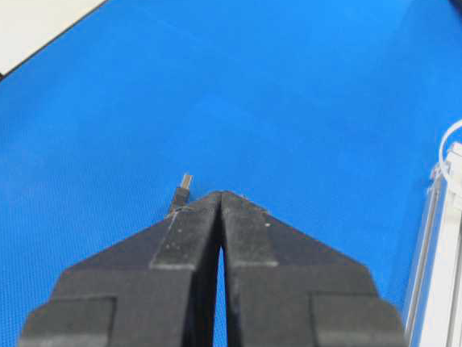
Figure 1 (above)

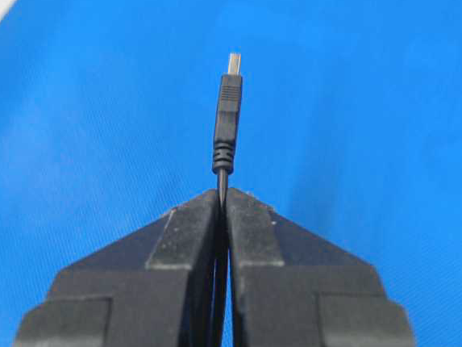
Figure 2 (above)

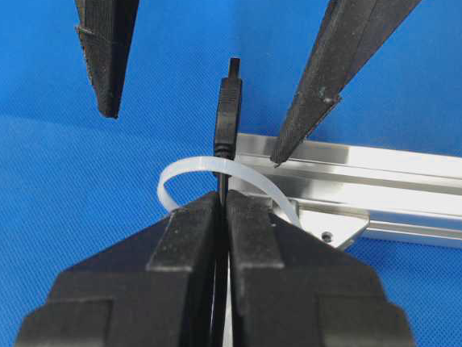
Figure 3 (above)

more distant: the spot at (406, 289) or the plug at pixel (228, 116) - the spot at (406, 289)
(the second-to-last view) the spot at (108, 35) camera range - 273 millimetres
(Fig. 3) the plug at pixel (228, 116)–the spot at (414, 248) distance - 119 millimetres
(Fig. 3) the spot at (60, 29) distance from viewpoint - 282 millimetres
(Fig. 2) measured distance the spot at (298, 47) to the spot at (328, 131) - 52 millimetres
